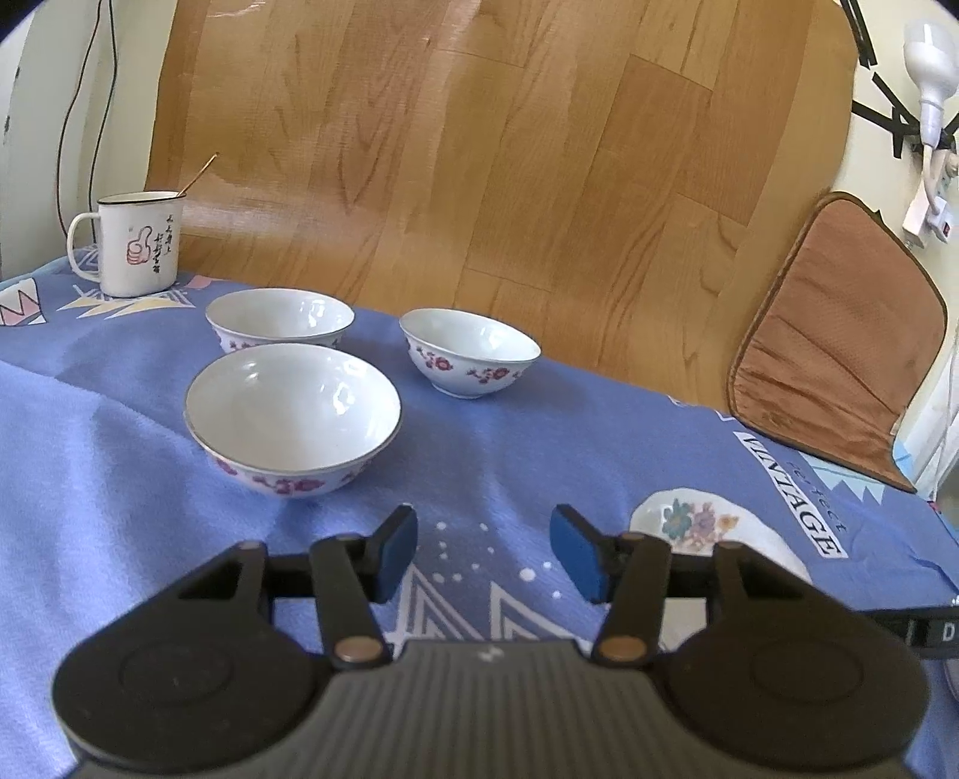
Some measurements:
Is a small leftward camera yaw a good way to centre the white enamel mug?
A: no
B: yes
=> B
Scanning the photo from its left edge to its right, does the centre come after or before the brown cushion at x=844, y=339?
A: before
B: after
=> A
